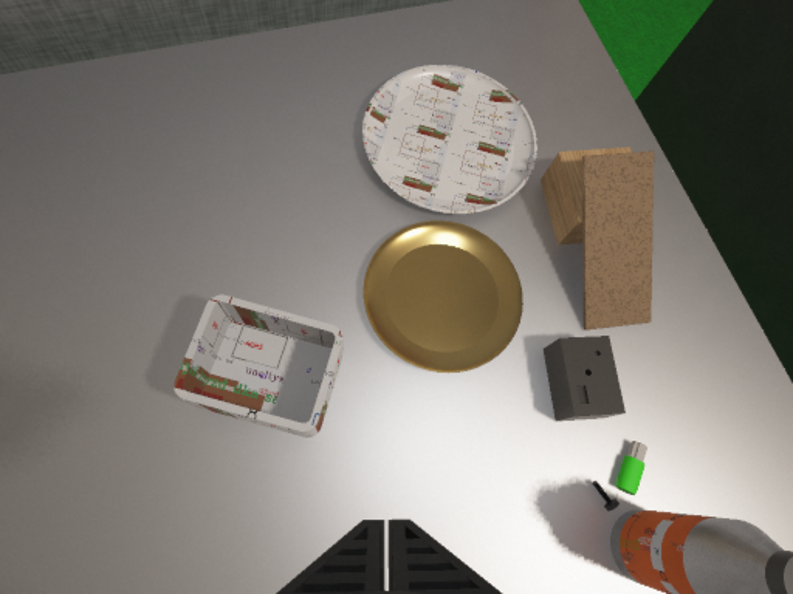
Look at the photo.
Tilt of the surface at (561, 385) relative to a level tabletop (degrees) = 89
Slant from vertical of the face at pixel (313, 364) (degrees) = 90
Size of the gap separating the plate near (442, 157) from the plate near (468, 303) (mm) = 8
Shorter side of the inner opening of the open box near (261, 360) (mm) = 72
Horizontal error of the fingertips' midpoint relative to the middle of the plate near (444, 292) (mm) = 190
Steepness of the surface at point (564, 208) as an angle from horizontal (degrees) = 90
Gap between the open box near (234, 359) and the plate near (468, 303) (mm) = 32
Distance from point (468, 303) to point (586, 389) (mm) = 126
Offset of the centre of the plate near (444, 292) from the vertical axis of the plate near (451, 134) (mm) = 172
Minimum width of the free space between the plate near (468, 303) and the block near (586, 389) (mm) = 30
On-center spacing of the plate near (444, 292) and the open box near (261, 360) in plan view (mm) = 170
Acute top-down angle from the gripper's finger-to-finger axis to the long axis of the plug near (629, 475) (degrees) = 63
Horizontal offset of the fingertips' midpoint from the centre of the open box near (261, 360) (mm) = 120
